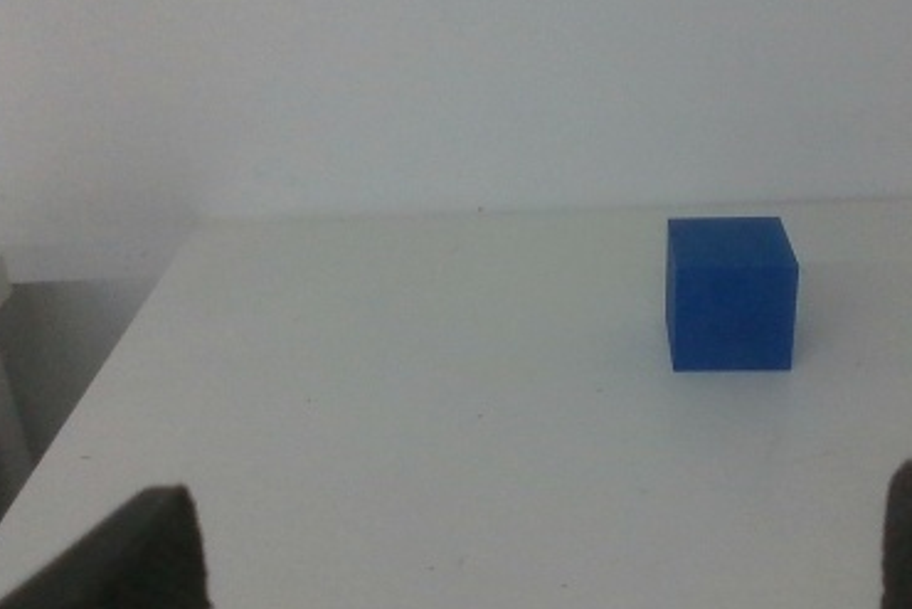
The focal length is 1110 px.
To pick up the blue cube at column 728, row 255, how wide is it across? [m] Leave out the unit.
0.053
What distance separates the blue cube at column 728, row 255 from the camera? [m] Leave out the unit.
0.470
